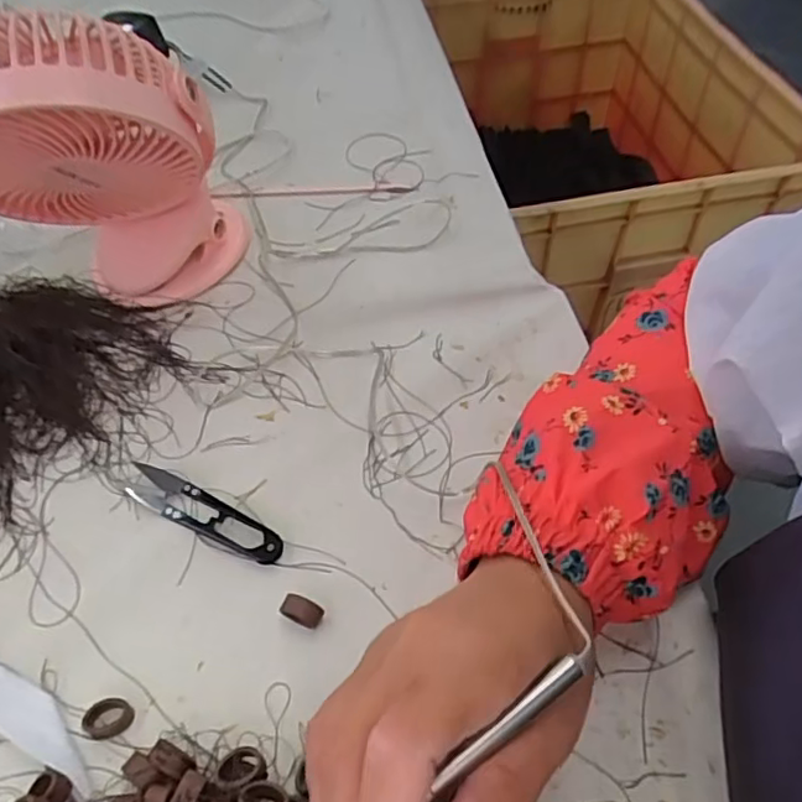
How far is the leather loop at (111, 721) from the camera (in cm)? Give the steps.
Edges: (82, 719), (134, 719)
Real span ≈ 2.4 cm
Span in the image = 134 − 82 = 52 px
Focal length ≈ 700 px
Distance = focal length × real span / span in the image = 700 × 2.4 / 52 = 32.3 cm
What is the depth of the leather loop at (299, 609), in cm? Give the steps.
Edges: (282, 601), (322, 621)
Real span ≈ 2.2 cm
Span in the image = √((322 − 282)² + (621 − 601)²) = 45 px
Distance = focal length × real span / span in the image = 700 × 2.2 / 45 = 34.2 cm
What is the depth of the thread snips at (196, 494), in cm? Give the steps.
Edges: (133, 464), (283, 542)
Real span ≈ 9.2 cm
Span in the image = √((283 − 133)² + (542 − 464)²) = 169 px
Distance = focal length × real span / span in the image = 700 × 9.2 / 169 = 38.1 cm
